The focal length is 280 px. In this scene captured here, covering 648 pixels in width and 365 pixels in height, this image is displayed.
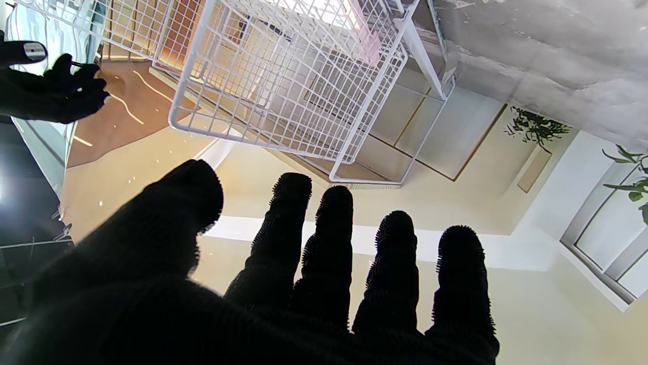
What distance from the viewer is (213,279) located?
673 mm

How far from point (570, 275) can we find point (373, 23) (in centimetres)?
44.4

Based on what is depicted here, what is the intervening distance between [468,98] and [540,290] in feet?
1.004

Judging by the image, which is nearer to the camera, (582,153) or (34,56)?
(34,56)

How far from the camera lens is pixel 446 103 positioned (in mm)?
447

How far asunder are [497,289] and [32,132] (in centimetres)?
225.0

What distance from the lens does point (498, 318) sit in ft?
1.365

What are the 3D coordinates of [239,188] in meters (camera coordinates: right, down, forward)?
(-0.182, 0.001, 0.657)

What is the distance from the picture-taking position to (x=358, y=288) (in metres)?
0.500

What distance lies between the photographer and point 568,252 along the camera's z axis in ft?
1.294

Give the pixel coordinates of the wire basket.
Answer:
(283, 75)

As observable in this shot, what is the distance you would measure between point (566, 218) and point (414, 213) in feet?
0.685

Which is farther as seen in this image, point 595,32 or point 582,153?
point 582,153

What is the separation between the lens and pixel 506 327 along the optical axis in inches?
16.27

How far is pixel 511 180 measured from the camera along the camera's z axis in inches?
16.29

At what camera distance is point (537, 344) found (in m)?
0.403

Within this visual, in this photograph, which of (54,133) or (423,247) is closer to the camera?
(423,247)

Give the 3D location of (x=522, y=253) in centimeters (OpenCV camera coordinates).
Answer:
(30.4, 9.6, 40.4)
